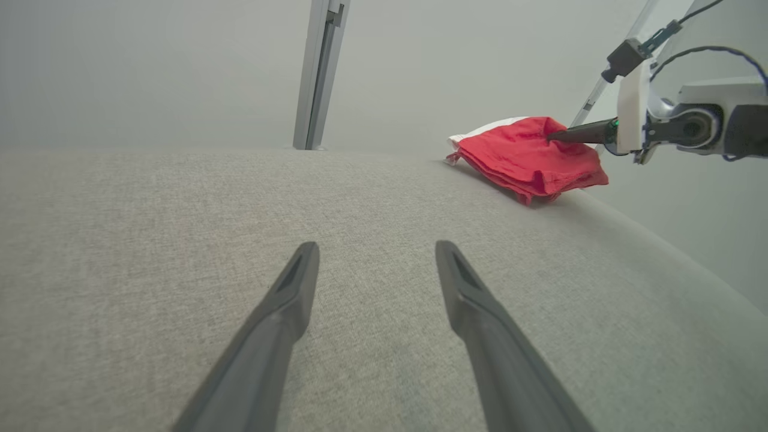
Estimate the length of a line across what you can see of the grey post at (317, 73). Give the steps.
Physical span ≈ 6.1 cm
Edge pixels: (302, 71), (334, 76)
Span in the image = √((334 - 302)² + (76 - 71)²) = 32 px
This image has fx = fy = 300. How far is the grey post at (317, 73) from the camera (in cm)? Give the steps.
Depth = focal length · physical span / span in the image = 300 · 6.1 / 32 = 57.2 cm
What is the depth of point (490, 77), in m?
0.76
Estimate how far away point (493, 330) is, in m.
0.07
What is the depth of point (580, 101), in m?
1.03
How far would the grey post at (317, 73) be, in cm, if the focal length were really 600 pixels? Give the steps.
Depth = focal length · physical span / span in the image = 600 · 6.1 / 32 = 114.4 cm
